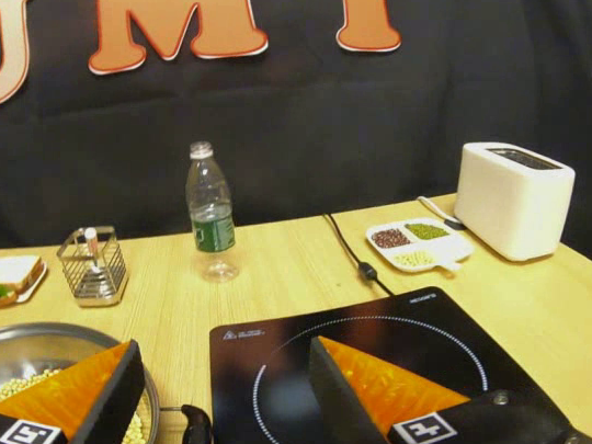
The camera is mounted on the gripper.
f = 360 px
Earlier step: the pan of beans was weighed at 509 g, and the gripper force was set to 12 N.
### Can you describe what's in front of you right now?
My gripper is over a light wooden table holding a black cooktop, a white toaster, a clear bottle with a green label, a divided dish of beans, a small metal basket and a metal pan of yellowish beans, with a black cloth behind.

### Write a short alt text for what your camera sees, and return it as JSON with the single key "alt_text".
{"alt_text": "A robot gripper with orange pads over a wooden table set with kitchen items, in front of a black cloth backdrop"}

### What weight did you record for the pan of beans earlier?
509 g

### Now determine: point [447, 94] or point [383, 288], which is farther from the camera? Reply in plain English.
Measured from the camera, the farther of point [447, 94] and point [383, 288] is point [447, 94].

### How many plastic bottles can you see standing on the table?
Just one

